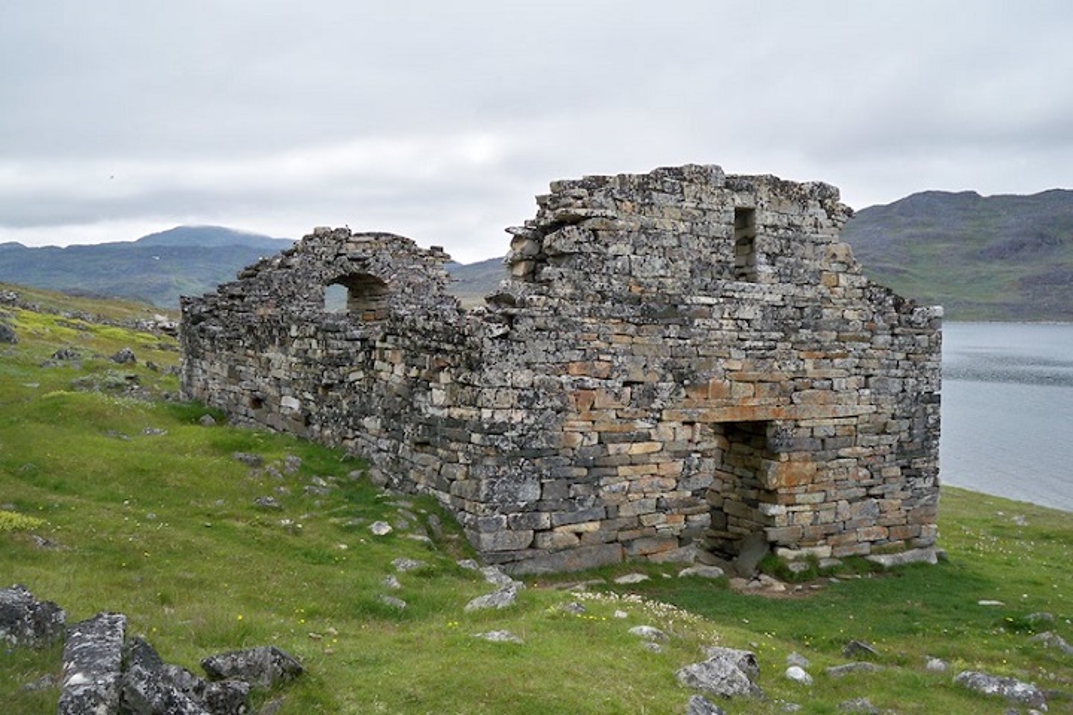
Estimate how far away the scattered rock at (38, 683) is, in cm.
645.9
